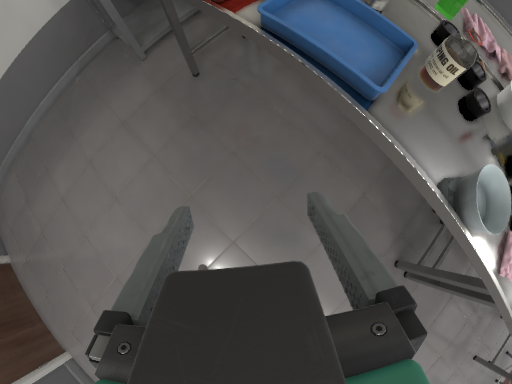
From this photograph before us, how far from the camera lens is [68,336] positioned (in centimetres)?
105.2

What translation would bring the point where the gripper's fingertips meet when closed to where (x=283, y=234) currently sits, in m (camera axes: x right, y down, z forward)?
(0.133, 0.186, 0.956)

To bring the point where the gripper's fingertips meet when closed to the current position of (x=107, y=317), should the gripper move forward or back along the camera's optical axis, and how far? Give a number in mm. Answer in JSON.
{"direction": "back", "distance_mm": 100}

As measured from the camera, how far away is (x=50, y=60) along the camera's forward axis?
100.3 cm

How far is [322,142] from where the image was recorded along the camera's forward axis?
46.35 inches

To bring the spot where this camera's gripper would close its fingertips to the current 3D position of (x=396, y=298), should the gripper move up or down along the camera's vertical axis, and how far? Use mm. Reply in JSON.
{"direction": "down", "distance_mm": 23}

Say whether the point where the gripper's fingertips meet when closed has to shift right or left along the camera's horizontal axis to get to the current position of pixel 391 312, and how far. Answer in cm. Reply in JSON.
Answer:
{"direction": "right", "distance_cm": 4.2}

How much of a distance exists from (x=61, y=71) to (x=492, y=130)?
7.062ft

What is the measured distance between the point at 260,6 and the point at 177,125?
922 millimetres

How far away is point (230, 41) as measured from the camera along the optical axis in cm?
126.6

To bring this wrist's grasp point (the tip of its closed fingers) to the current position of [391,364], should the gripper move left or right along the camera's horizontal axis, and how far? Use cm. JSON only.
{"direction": "right", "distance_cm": 3.6}

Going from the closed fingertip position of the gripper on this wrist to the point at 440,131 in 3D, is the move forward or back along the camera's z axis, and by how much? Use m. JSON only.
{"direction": "forward", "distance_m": 0.227}

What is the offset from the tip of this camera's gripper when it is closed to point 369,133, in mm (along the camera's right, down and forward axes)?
(217, -122, 247)

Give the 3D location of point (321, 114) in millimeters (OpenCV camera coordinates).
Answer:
(340, -403, 1197)

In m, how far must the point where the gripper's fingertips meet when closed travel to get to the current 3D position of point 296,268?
0.122

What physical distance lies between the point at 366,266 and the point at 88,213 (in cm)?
145.2

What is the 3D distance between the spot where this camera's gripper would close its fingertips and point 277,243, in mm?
984

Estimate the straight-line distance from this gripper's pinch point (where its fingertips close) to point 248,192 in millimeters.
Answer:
984

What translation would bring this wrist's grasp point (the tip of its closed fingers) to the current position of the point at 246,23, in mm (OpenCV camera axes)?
(-15, -356, 248)

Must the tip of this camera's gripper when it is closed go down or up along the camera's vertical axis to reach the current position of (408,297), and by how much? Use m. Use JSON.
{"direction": "down", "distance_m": 0.023}
